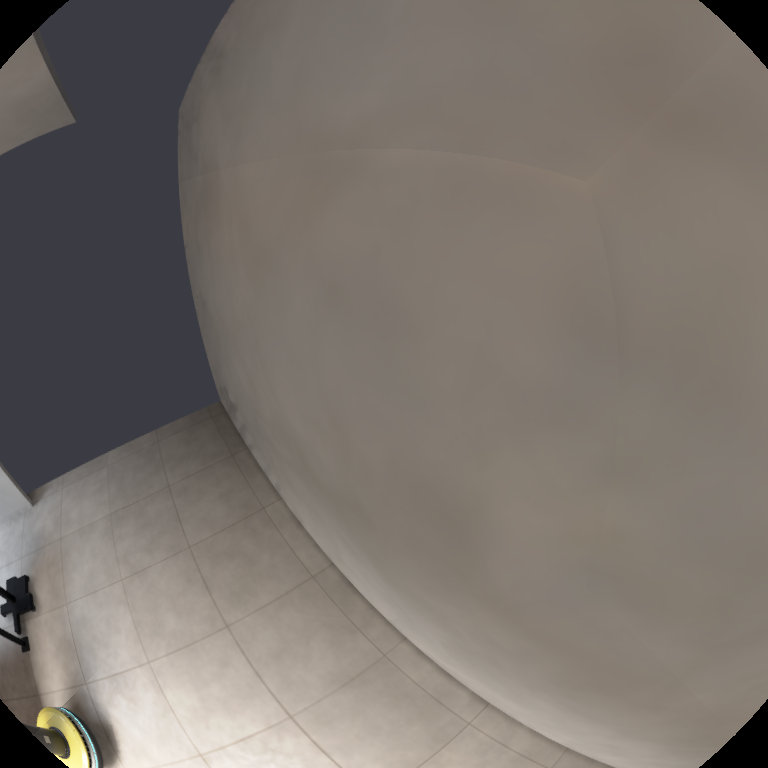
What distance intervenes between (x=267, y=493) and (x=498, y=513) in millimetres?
1879

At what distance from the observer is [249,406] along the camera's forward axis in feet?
4.82

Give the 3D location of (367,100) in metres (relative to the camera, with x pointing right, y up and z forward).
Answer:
(-0.022, 0.377, 0.271)

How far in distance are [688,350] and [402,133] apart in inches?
14.44

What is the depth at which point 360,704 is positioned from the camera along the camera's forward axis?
0.82 meters

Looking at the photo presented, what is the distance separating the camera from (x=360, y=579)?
1.20 m

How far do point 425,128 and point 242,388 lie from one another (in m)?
1.47

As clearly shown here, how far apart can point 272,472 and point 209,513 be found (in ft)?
1.99

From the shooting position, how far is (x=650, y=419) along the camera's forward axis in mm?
192

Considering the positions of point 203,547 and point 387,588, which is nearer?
point 387,588

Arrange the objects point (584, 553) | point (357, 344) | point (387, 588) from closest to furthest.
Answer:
point (584, 553)
point (357, 344)
point (387, 588)

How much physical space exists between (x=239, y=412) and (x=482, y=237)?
1961mm

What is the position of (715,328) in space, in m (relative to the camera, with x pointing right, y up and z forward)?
(0.255, 0.043, 0.124)

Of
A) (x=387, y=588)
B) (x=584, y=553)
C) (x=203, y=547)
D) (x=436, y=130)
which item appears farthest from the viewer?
(x=203, y=547)

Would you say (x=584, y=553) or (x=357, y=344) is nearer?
(x=584, y=553)

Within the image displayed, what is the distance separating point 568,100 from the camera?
0.436ft

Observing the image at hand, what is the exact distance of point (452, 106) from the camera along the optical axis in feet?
0.68

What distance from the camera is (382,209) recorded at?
341 mm

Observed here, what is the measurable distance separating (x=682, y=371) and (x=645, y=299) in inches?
2.68

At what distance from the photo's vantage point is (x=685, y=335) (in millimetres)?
148

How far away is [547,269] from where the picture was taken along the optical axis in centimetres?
22.7

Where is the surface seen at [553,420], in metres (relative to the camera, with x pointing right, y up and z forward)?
(0.176, -0.038, 0.276)

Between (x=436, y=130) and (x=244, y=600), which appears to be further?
(x=244, y=600)
